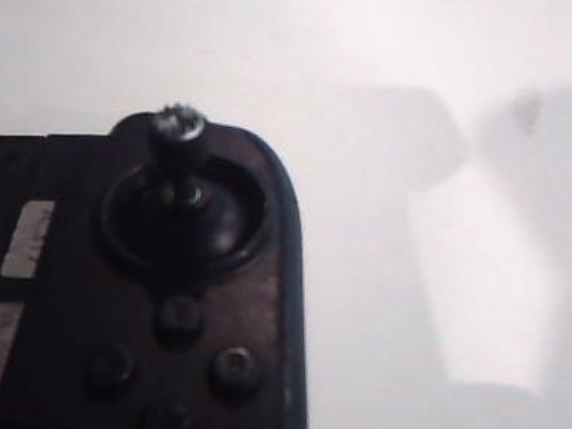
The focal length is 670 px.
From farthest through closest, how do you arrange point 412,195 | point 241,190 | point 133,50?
point 133,50
point 412,195
point 241,190

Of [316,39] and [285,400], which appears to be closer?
[285,400]

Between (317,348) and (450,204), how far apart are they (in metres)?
0.052

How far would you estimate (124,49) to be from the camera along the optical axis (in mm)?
200

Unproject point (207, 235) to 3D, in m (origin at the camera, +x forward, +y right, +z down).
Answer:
(0.110, -0.013, 0.003)

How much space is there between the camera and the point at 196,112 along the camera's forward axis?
0.339 ft

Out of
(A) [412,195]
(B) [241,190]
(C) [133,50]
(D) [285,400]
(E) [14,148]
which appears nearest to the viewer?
(D) [285,400]

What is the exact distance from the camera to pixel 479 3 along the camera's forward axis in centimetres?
21.6

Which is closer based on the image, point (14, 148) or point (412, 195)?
point (14, 148)

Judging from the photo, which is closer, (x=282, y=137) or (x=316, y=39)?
(x=282, y=137)

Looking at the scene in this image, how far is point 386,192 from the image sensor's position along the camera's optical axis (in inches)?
6.74

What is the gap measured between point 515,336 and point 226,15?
0.127 metres

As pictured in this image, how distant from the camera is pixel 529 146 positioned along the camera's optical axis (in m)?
0.182

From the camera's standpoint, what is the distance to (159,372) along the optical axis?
95 millimetres

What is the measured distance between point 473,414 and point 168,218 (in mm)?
75

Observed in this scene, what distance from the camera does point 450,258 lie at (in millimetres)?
160

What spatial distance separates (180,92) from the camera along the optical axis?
19.1 cm

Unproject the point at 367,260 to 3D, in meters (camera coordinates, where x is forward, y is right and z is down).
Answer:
(0.159, 0.019, 0.011)

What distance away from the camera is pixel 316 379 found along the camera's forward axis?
141 millimetres

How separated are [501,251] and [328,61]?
75 mm

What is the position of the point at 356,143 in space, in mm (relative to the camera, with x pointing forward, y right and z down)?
(181, 18, -19)

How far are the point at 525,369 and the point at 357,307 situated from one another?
37 millimetres
